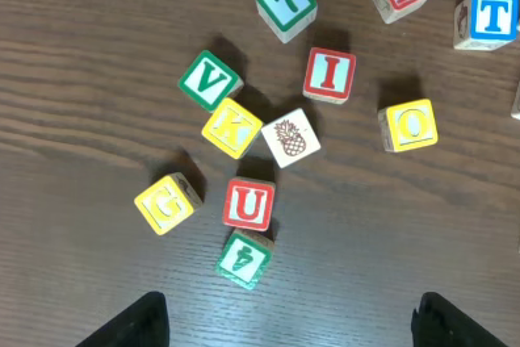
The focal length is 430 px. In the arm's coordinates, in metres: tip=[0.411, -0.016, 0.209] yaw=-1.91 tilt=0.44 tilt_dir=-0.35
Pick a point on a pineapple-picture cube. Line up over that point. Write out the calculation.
Pineapple-picture cube: pixel (289, 134)
Spot straight below the gripper: (284, 207)
Offset right in the picture: about 0.002 m
Offset up in the picture: about 0.051 m
Picture right, in the arm's axes = (cos(yaw), sin(yaw)) = (cos(-1.91), sin(-1.91)) = (-0.333, -0.943)
Picture up, in the arm's axes = (-sin(yaw), cos(yaw)) = (0.943, -0.333)
Move = offset right * picture right + offset up * picture up = 0.002 * (-0.333, -0.943) + 0.051 * (0.943, -0.333) = (0.047, -0.019) m
Target = tip + move = (0.411, -0.016) + (0.047, -0.019) = (0.458, -0.035) m
Distance to move = sqrt(0.047^2 + (-0.019)^2) = 0.051 m
Lined up to begin with (within 0.02 m)? 0.051 >= 0.02, so no
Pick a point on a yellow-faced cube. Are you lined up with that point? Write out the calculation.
Yellow-faced cube: pixel (234, 126)
Spot straight below the gripper: (284, 207)
Offset right in the picture: about -0.033 m
Offset up in the picture: about 0.055 m
Picture right, in the arm's axes = (cos(yaw), sin(yaw)) = (cos(-1.91), sin(-1.91)) = (-0.333, -0.943)
Picture up, in the arm's axes = (-sin(yaw), cos(yaw)) = (0.943, -0.333)
Move = offset right * picture right + offset up * picture up = -0.033 * (-0.333, -0.943) + 0.055 * (0.943, -0.333) = (0.063, 0.013) m
Target = tip + move = (0.411, -0.016) + (0.063, 0.013) = (0.474, -0.003) m
Distance to move = sqrt(0.063^2 + 0.013^2) = 0.064 m
Lined up (within 0.02 m)? 0.064 >= 0.02, so no
